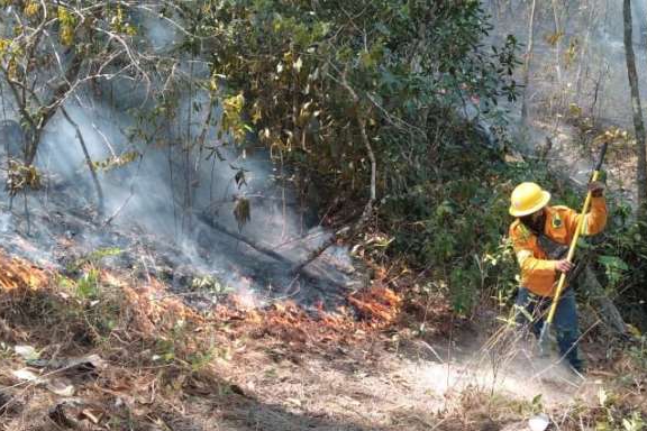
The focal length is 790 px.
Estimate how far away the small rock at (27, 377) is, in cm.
388.3
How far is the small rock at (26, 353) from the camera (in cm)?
413.7
